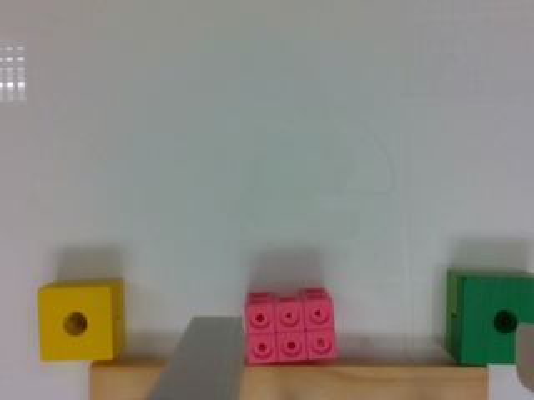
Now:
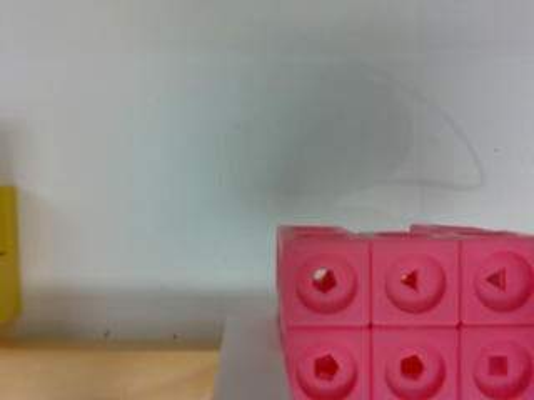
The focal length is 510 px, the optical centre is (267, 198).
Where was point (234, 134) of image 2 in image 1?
[237, 251]
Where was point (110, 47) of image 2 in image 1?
[173, 208]
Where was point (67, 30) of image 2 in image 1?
[150, 200]
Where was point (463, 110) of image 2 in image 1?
[357, 238]
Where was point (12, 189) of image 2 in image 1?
[122, 280]
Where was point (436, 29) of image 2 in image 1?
[341, 196]
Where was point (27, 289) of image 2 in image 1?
[128, 334]
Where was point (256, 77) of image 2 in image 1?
[248, 222]
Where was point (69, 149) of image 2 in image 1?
[151, 260]
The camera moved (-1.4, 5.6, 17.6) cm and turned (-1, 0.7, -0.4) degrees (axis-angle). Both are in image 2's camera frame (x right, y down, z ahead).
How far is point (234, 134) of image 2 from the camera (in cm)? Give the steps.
In image 1: (237, 251)
Lens distortion: small
Without the rotation = (237, 251) rotated by (1, -0.7, 0.4) degrees = (230, 242)
Parallax in y = 242 - 134 = 108 px
Pixels from centre = 242 - 198 = 44 px
Depth = (focal length * move down - pixels from centre * move ahead) / parallax = (510 * 5.6 - 44 * 17.6) / 108 = (2856 - 774.4) / 108 = 2081.6 / 108 = 19.3 cm
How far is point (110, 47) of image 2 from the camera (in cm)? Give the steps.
In image 1: (173, 208)
Lens distortion: small
Without the rotation = (173, 208) rotated by (1, -0.7, 0.4) degrees = (167, 198)
Parallax in y = 198 - 47 = 151 px
Pixels from centre = 198 - 198 = 0 px
Depth = (focal length * move down - pixels from centre * move ahead) / parallax = (510 * 5.6 - 0 * 17.6) / 151 = (2856 - 0) / 151 = 2856 / 151 = 18.9 cm
